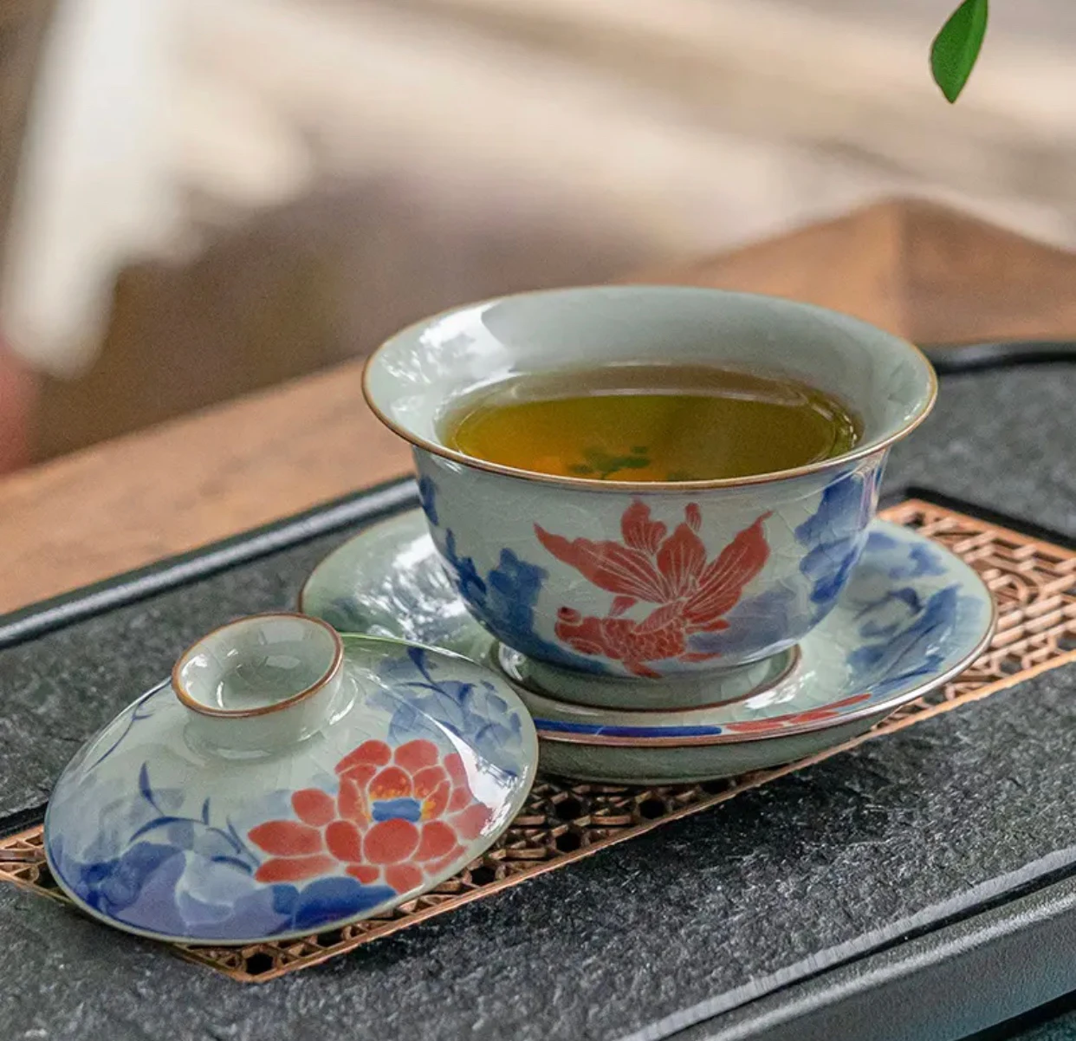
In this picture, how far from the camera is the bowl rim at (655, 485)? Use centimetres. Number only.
43.5

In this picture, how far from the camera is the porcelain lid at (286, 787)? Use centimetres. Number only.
41.7

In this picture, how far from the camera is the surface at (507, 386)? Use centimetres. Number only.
49.6

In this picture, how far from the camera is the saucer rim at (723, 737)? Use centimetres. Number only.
43.7

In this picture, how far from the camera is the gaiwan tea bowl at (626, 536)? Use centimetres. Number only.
44.2

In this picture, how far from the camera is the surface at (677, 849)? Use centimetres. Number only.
43.9

